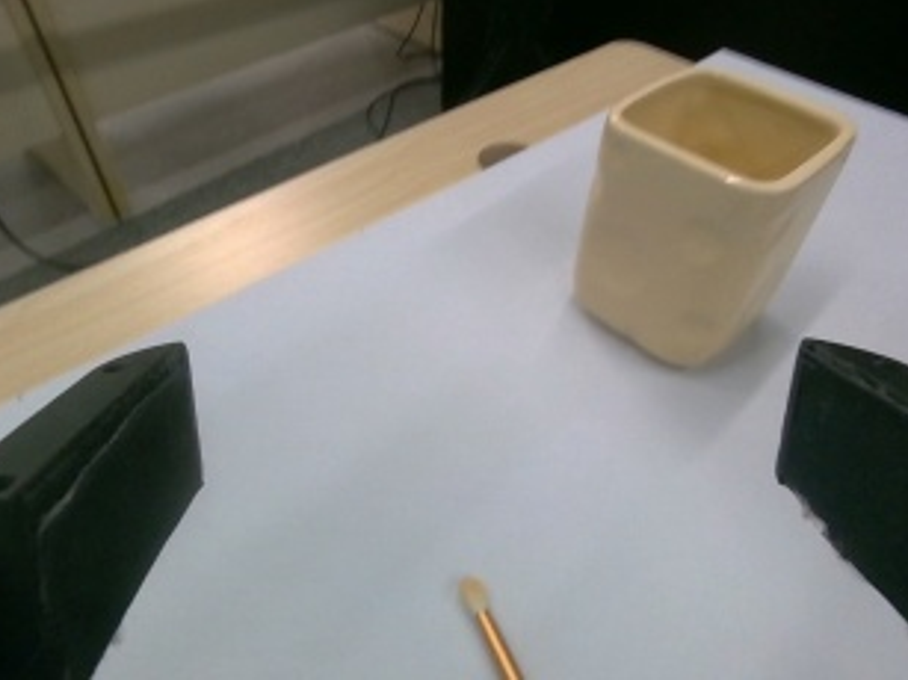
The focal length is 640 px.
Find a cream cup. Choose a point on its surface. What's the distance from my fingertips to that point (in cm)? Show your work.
Where the fingertips would meet: pixel (478, 368), depth ≈ 11.4 cm
Cream cup: pixel (702, 214), depth ≈ 25.1 cm
Forward = object depth - fingertip depth = 25.1 - 11.4 = 13.7 cm
Right of the fingertips ≈ 9.9 cm
Down from the fingertips ≈ -5.1 cm
Distance = √(forward² + right² + down²) = √(13.7² + 9.9² + (-5.1)²) = 17.7 cm
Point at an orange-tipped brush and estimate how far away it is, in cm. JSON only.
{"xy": [483, 625], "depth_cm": 22.8}
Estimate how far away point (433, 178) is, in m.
0.46
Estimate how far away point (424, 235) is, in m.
0.39
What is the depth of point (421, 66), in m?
2.00
